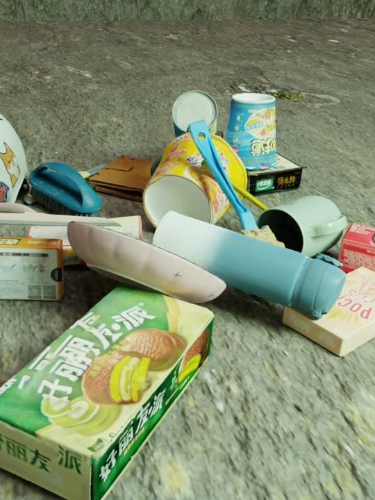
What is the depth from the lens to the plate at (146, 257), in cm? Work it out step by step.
Opposite edges: (67, 233), (224, 290)
True size parallel to the image plane: about 19.0 cm
Apparent size = sqrt((224 - 67)^2 + (290 - 233)^2) = 167 px
Focal length: about 640 px
Distance from the camera = focal length * true size / apparent size = 640 * 19.0 / 167 = 72.8 cm
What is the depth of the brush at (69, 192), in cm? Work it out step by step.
Opposite edges: (30, 193), (97, 193)
True size parallel to the image plane: about 10.3 cm
Apparent size = 97 - 30 = 67 px
Distance from the camera = focal length * true size / apparent size = 640 * 10.3 / 67 = 98.4 cm
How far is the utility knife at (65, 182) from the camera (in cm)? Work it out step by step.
Opposite edges: (28, 180), (99, 200)
True size parallel to the image plane: about 12.5 cm
Apparent size = sqrt((99 - 28)^2 + (200 - 180)^2) = 74 px
Distance from the camera = focal length * true size / apparent size = 640 * 12.5 / 74 = 108.1 cm
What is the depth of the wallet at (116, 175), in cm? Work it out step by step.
Opposite edges: (90, 176), (144, 189)
True size parallel to the image plane: about 9.5 cm
Apparent size = sqrt((144 - 90)^2 + (189 - 176)^2) = 56 px
Distance from the camera = focal length * true size / apparent size = 640 * 9.5 / 56 = 108.6 cm
